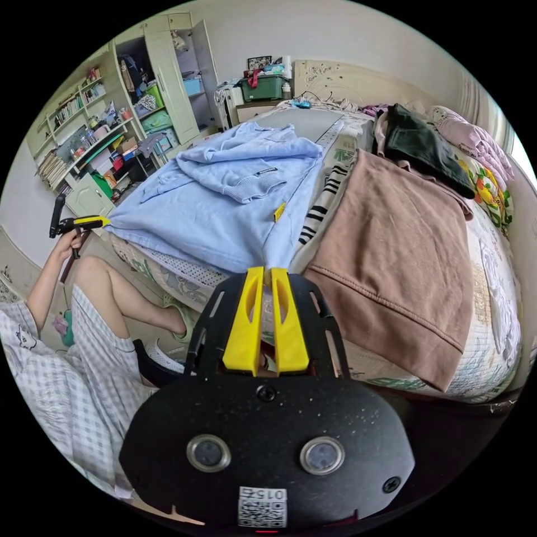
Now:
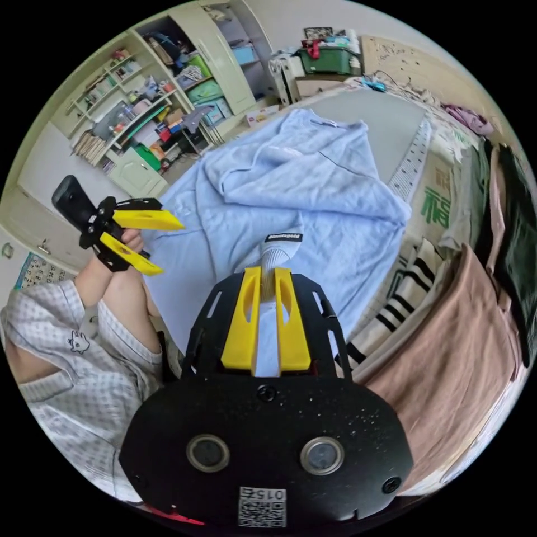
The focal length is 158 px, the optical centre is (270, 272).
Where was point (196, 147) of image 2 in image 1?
[147, 174]
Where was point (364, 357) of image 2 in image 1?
[327, 209]
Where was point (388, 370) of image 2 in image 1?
[344, 198]
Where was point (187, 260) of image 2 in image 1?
[177, 200]
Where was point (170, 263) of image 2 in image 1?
[158, 208]
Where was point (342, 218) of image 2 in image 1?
[284, 159]
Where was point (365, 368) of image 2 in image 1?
[332, 212]
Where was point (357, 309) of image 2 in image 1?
[309, 188]
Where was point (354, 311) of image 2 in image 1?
[307, 189]
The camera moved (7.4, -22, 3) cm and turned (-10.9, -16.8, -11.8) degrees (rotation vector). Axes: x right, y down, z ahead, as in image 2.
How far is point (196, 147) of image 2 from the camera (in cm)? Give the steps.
Same point in image 1: (147, 174)
Lens distortion: too large to triangulate
Depth: about 125.6 cm
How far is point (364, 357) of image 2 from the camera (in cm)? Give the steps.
Same point in image 1: (327, 209)
Lens distortion: too large to triangulate
Depth: about 15.5 cm
